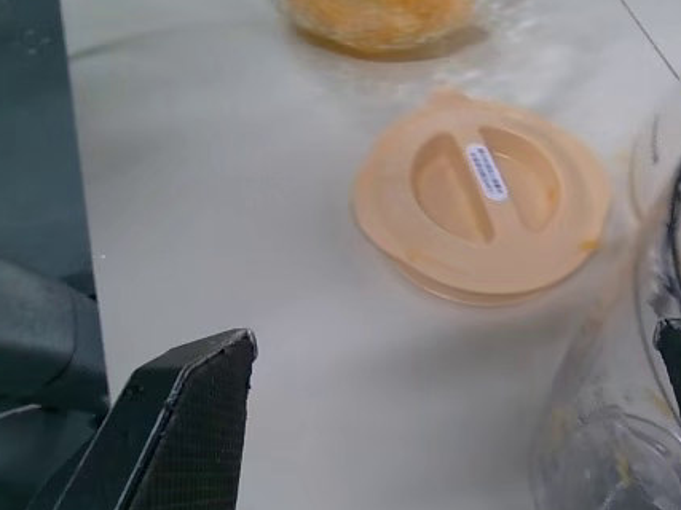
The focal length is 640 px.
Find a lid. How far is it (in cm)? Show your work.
Pixel: (479, 196)
Edge pixels: (374, 149), (588, 256)
Apparent span = √((588 − 374)² + (256 − 149)²) = 239 px
Real span ≈ 12.3 cm
Depth = focal length × real span ÷ apparent span = 640 × 12.3 ÷ 239 = 32.9 cm
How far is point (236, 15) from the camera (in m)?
0.41
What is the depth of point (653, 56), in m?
0.43
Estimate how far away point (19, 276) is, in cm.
45.1
